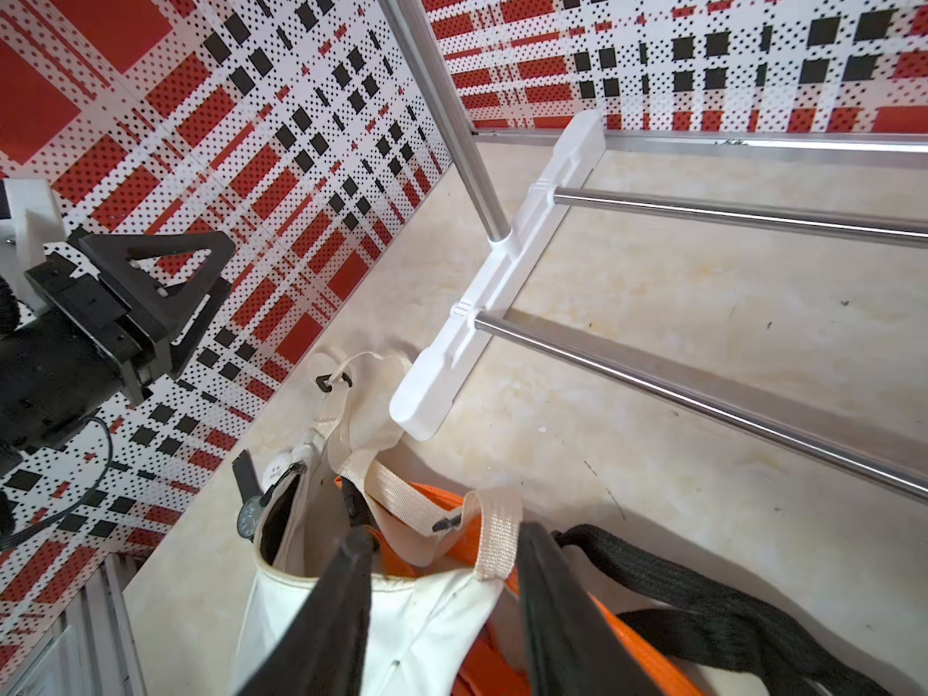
Prompt: Should the end effector go left or right so it's aligned with the cream strap near (x=422, y=528)?
Response: left

Prompt: Along the approach direction, how far must the gripper still advance to reach the cream strap near (x=422, y=528)? (in cm) Round it. Number only.
Response: 15

